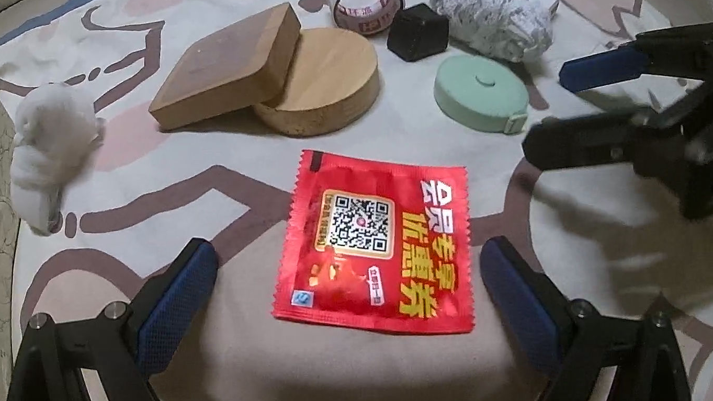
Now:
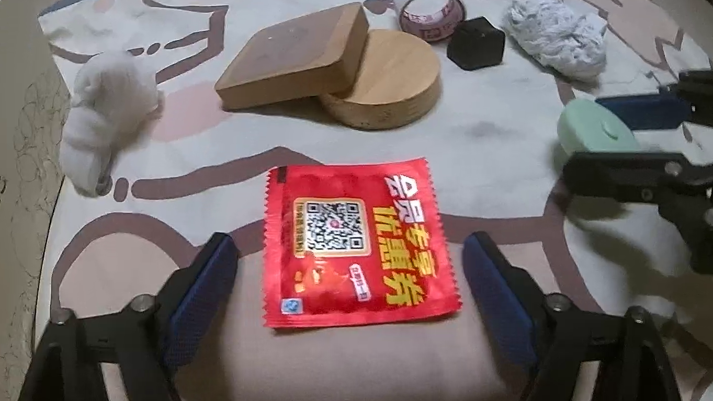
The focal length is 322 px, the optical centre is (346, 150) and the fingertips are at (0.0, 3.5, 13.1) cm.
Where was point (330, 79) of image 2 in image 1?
[260, 88]
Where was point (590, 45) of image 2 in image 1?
[534, 24]
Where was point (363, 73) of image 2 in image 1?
[295, 77]
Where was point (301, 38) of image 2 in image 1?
[229, 48]
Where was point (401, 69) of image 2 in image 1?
[335, 68]
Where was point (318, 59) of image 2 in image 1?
[246, 68]
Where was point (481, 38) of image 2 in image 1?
[422, 26]
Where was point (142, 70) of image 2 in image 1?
[78, 100]
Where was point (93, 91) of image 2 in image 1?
[31, 128]
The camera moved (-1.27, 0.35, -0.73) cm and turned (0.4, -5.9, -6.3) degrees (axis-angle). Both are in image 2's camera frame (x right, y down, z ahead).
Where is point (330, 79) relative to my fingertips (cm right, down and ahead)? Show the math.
Match in image 1: (260, 88)
Lens distortion: too large to triangulate
Depth ≈ 13.4 cm
Right of the camera = (x - centre x) · depth / focal length = (330 - 346) · 13.4 / 322 = -0.7 cm
Down from the camera = (y - centre y) · depth / focal length = (79 - 150) · 13.4 / 322 = -3.0 cm
Offset = (right, down, depth) - fingertips = (-0.7, -3.0, 13.4) - (0.0, 3.5, 13.1) = (-0.7, -6.5, 0.3) cm
Between the fingers? no
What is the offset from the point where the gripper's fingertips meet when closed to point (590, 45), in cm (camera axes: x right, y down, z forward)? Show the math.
Match in image 1: (534, 24)
Lens distortion: too large to triangulate
Depth ≈ 14.8 cm
Right of the camera ≈ 15.0 cm
Down from the camera ≈ -6.4 cm
Offset = (right, down, depth) - fingertips = (15.0, -6.4, 14.8) - (0.0, 3.5, 13.1) = (15.0, -9.9, 1.7) cm
Between the fingers? no
